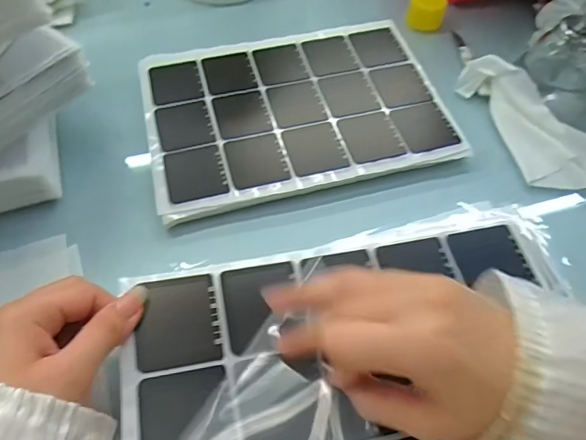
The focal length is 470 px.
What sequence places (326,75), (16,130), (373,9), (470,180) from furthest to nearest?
(373,9) > (326,75) > (470,180) > (16,130)

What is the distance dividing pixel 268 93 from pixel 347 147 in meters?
0.100

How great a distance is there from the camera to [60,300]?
256 mm

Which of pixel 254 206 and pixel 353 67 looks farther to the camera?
pixel 353 67

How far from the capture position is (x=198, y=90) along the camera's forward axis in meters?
0.456

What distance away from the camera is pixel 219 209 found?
0.384m

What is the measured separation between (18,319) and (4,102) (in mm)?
197

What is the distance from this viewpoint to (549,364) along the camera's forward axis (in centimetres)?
19.5

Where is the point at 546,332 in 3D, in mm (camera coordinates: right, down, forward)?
(111, 49, 207)

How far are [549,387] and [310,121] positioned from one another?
304 mm

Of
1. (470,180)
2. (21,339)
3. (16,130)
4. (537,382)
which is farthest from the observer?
(470,180)

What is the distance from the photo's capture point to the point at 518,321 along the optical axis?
215mm

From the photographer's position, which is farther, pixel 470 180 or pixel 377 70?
pixel 377 70

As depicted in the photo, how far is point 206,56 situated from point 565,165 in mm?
356

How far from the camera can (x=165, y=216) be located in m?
0.374

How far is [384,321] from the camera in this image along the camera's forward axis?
0.208 meters

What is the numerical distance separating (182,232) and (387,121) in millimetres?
210

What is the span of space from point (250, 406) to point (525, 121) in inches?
13.65

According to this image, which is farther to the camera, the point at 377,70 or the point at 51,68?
the point at 377,70

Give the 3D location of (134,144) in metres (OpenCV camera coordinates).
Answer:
(-0.155, -0.074, 0.461)

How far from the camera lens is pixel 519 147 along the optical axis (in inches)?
16.68

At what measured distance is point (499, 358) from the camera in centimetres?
19.5

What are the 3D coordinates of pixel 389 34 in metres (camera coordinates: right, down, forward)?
(0.104, -0.199, 0.506)
